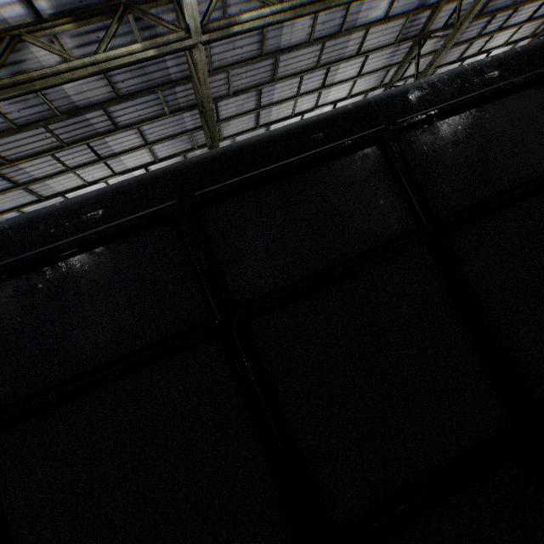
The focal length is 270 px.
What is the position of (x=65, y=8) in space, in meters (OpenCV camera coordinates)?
(-3.59, -4.56, 4.71)

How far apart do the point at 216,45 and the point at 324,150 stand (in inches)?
241

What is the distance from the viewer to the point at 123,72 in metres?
6.16

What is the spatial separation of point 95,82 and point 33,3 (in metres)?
1.64

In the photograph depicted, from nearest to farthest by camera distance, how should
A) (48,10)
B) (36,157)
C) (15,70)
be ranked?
(48,10)
(15,70)
(36,157)

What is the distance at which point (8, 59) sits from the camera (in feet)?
15.4

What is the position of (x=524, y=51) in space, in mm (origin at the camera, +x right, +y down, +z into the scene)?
(2635, -2298, 2834)

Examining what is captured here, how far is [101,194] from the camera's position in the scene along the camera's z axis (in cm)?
221

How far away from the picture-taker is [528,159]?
2.71m

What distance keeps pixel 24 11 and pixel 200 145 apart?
5.40 metres

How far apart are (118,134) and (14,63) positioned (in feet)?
8.67

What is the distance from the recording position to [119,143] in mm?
8055

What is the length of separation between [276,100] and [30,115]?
6.74 meters

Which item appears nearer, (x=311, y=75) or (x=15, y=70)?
(x=15, y=70)

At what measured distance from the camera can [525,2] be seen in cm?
959

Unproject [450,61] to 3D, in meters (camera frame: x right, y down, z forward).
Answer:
(7.39, -8.69, 11.23)

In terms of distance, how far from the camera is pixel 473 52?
11281mm

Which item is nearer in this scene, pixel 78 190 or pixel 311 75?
pixel 311 75

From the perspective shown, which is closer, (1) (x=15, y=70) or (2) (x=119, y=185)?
(2) (x=119, y=185)

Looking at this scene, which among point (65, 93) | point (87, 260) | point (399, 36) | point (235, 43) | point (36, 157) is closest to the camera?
point (87, 260)

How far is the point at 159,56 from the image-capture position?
4.95 metres

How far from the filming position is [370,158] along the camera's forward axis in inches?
100

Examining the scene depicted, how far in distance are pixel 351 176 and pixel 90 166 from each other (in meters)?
8.91
